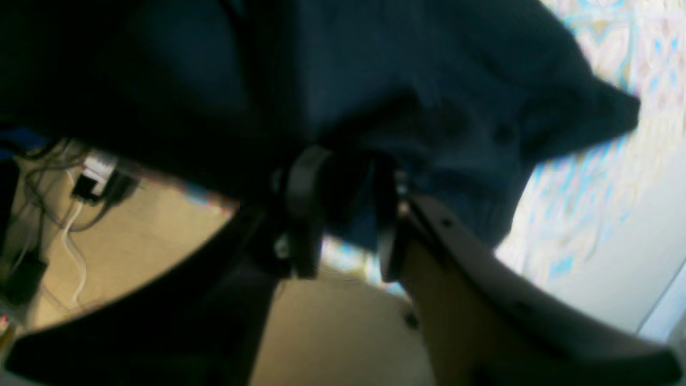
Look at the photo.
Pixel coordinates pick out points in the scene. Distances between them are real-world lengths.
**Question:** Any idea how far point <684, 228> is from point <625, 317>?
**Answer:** 0.125 m

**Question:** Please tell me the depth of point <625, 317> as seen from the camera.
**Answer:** 0.359 m

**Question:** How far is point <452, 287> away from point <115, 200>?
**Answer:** 0.995 m

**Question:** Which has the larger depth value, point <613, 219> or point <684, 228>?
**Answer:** Point <684, 228>

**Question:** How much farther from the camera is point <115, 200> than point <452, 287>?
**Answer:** 0.744 m

